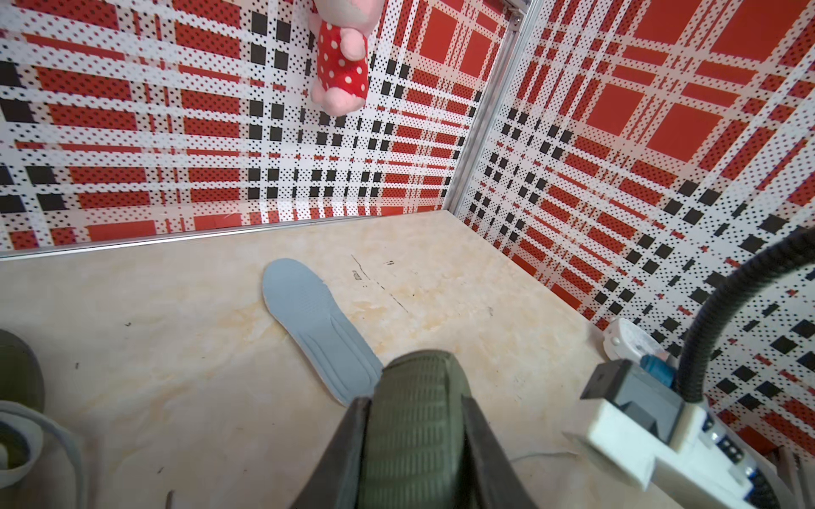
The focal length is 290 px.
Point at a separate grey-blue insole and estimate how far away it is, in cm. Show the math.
Location: (301, 304)
Opposite edges: (299, 345), (342, 313)
Size in the image = sqrt((342 - 299)^2 + (345 - 313)^2) = 54 px
Physical size: about 6.4 cm
Depth = focal length * physical size / size in the image = 290 * 6.4 / 54 = 34.4 cm
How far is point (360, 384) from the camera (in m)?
0.310
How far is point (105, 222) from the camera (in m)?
0.383
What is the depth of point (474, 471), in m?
0.065
